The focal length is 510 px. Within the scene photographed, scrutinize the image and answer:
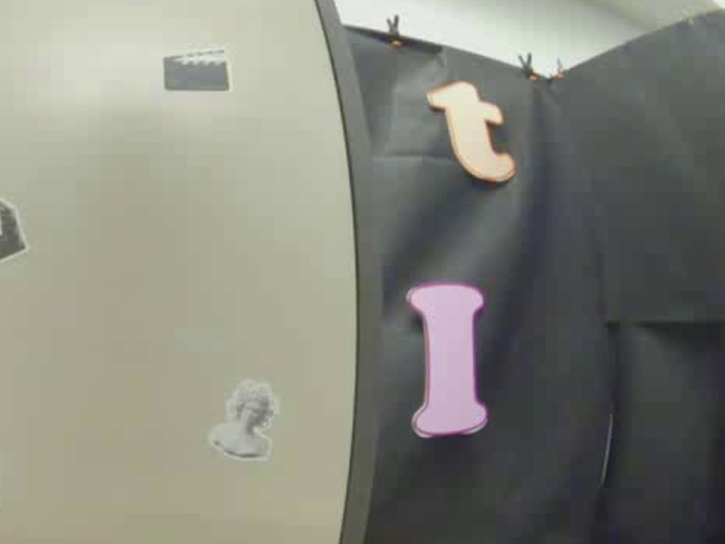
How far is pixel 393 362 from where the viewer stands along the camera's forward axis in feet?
2.951

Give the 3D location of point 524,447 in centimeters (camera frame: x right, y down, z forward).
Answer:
(35.9, 36.3, 93.4)

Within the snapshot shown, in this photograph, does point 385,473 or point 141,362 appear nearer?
point 141,362

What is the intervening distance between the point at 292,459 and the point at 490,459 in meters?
0.743

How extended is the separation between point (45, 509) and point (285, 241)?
243mm

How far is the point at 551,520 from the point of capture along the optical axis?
0.917 m

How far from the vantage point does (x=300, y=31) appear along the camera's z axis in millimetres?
355

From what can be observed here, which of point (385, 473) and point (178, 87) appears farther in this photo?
point (385, 473)

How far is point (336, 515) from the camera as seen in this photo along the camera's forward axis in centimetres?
28.9

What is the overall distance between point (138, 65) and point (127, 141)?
72 millimetres

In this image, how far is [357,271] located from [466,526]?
0.793 m

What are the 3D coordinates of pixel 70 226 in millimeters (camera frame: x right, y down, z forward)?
(-169, -37, 261)

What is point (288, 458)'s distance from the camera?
0.283 meters

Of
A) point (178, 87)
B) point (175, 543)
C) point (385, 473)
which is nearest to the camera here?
point (175, 543)

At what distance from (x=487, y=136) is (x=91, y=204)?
1.039m

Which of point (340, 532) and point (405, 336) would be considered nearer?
point (340, 532)

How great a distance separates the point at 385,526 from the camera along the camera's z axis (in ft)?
2.657

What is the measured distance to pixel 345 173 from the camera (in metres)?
0.334

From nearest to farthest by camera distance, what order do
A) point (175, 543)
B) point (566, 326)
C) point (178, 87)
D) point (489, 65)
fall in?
point (175, 543) → point (178, 87) → point (566, 326) → point (489, 65)

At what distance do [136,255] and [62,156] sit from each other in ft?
0.298

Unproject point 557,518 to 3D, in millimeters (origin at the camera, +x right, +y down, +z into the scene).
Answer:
(485, 538, 922)

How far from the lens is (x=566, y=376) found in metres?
0.999

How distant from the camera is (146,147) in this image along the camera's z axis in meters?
0.288
